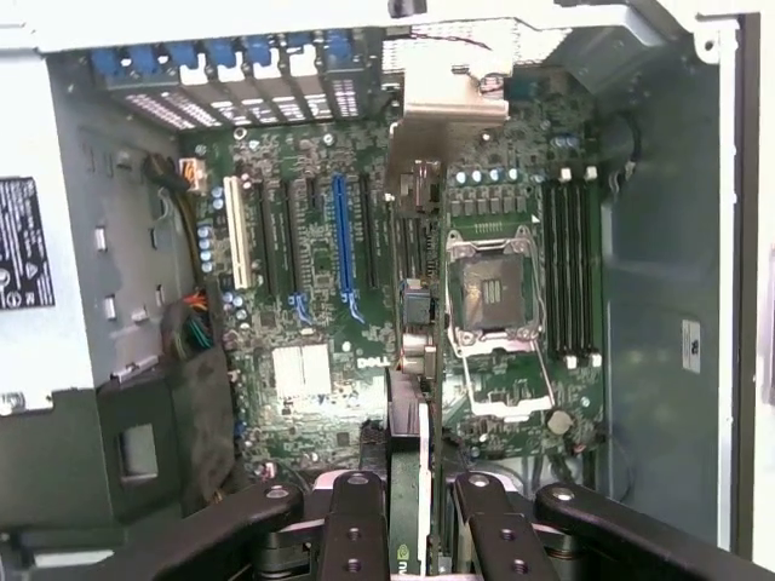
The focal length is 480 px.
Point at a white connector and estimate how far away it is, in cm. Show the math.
Position in the image: (233, 190)
Endpoints: (232, 177), (244, 288)
Size in pixels = sqrt((244 - 232)**2 + (288 - 177)**2) = 112 px
Real size ~ 8.4 cm
Distance = focal length * real size / size in pixels = 480 * 8.4 / 112 = 36.0 cm
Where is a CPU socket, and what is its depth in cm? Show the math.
Position in the image: (493, 291)
Endpoints: (491, 240), (497, 349)
Size in pixels = sqrt((497 - 491)**2 + (349 - 240)**2) = 109 px
Real size ~ 8.7 cm
Distance = focal length * real size / size in pixels = 480 * 8.7 / 109 = 38.3 cm
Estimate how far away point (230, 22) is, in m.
0.22
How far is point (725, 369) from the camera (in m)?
0.24
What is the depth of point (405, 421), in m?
0.14
